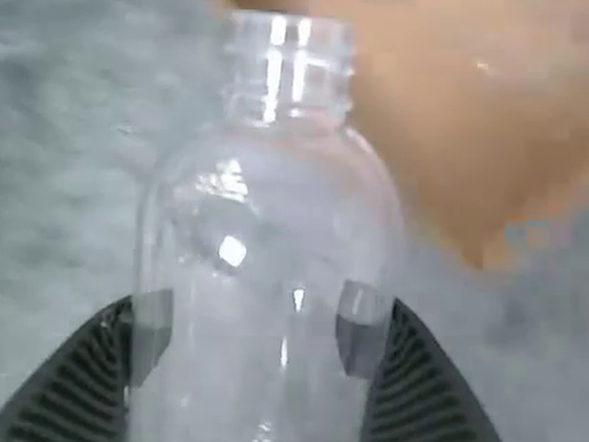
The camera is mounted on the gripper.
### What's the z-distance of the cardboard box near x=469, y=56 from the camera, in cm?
27.1 cm

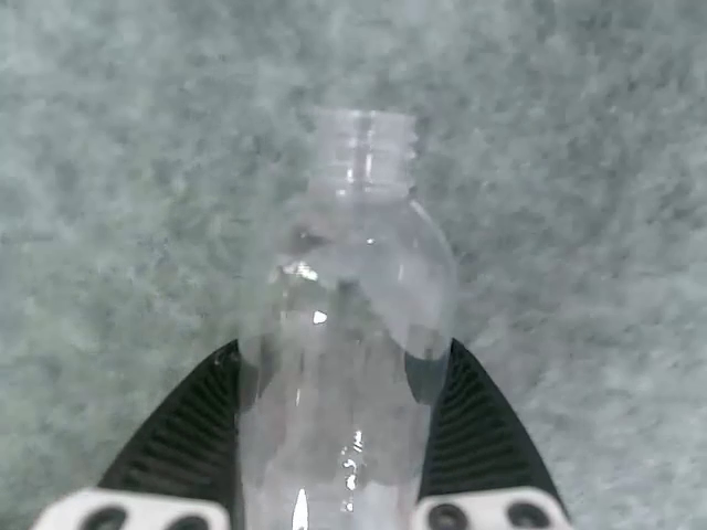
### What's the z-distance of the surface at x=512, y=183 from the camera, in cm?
11.9 cm

